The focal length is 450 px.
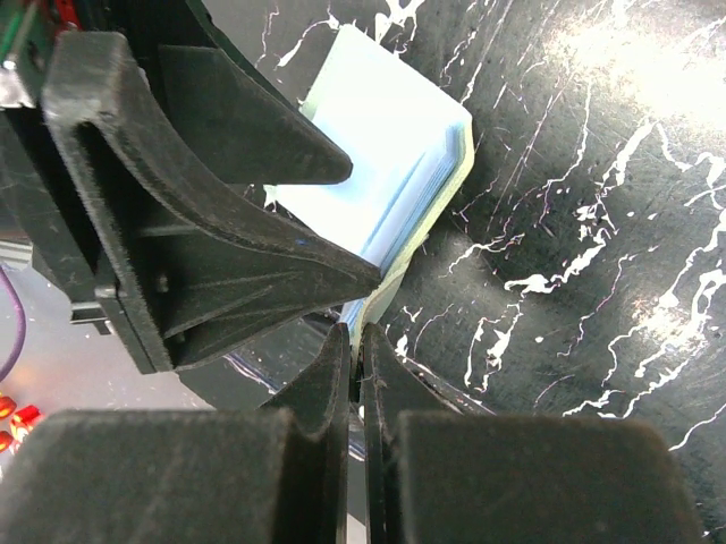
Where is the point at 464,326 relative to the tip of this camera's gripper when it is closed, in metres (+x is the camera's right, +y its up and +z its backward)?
(0.057, -0.008, -0.096)

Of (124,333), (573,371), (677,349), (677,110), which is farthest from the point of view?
(573,371)

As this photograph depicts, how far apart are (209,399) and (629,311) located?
0.978ft

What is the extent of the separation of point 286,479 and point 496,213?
0.673 feet

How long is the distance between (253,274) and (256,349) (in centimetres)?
19.5

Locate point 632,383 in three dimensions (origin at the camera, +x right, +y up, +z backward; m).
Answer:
(0.132, -0.052, -0.216)

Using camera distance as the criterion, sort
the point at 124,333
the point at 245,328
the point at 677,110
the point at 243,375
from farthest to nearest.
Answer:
the point at 243,375
the point at 677,110
the point at 245,328
the point at 124,333

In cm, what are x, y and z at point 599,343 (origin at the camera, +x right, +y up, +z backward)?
(11.6, -3.3, -21.7)

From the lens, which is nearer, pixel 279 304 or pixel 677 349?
pixel 279 304

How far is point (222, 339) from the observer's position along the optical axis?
0.15 meters

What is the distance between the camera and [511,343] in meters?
0.24

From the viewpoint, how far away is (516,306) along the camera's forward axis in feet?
0.75

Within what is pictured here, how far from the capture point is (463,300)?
0.790ft

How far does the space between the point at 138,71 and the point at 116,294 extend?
0.05 metres

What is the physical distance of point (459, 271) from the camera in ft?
0.78

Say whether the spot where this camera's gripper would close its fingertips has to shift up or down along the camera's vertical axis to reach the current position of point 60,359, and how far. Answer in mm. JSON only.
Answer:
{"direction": "down", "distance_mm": 63}

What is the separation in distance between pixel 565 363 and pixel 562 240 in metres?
0.06

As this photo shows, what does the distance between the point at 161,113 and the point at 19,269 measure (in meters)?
0.44

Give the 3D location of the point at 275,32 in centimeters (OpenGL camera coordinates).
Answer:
(-4.9, 13.5, -24.4)

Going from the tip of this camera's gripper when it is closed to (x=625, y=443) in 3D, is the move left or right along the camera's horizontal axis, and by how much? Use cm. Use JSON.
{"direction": "right", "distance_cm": 2.1}

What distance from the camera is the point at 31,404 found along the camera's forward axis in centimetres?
48.8

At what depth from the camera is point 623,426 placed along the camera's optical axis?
33 millimetres

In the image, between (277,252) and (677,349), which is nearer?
(277,252)

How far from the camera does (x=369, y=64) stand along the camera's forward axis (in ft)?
0.72

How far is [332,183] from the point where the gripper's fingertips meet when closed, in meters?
0.09

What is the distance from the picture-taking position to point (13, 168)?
0.303ft
